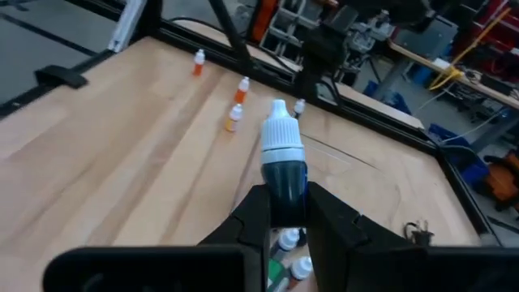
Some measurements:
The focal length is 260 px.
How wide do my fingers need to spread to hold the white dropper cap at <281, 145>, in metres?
0.015 metres.
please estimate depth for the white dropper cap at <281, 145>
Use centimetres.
10.0 centimetres.
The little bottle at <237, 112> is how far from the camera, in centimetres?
39.7 centimetres.
